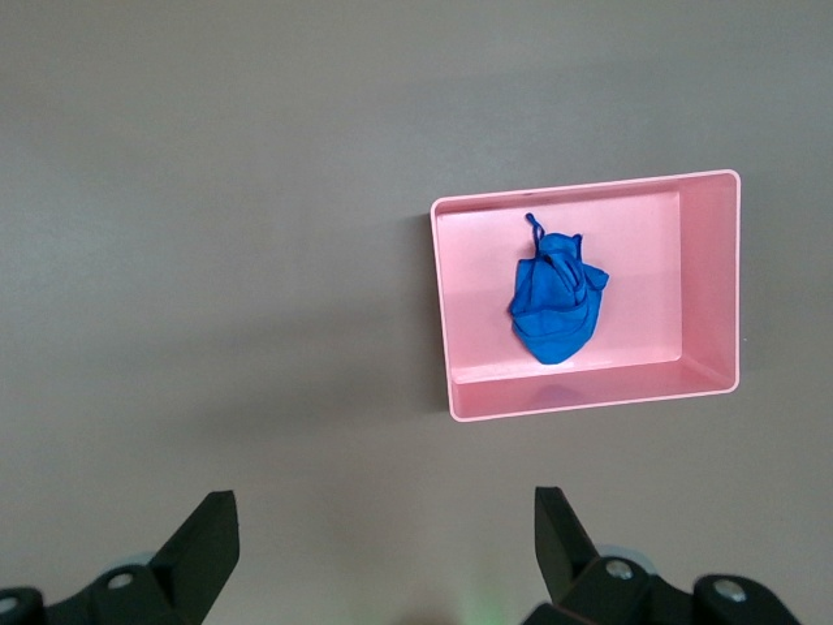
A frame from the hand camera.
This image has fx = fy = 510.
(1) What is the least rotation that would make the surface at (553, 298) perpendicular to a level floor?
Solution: 69°
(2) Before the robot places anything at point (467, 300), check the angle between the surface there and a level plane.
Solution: 1°
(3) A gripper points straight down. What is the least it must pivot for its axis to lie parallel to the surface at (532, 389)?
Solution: 8°
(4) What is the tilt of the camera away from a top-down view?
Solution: 10°
